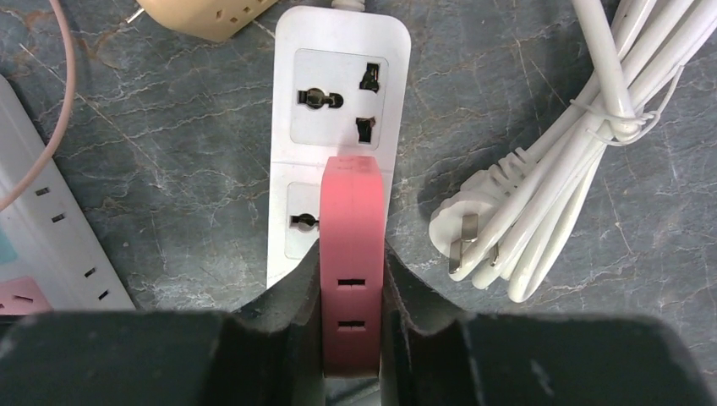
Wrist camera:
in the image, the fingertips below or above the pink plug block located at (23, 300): Above.
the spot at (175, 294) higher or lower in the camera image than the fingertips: Lower.
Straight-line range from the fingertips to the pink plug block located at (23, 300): 14.9 centimetres.
